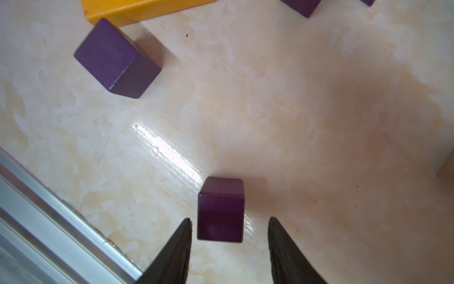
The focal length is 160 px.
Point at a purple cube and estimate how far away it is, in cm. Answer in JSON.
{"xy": [221, 194], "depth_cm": 9.9}
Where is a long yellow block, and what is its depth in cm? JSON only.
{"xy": [123, 12], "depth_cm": 10.9}
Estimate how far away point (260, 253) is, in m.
0.131
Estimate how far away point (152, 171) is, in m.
0.129
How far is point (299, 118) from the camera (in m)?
0.123
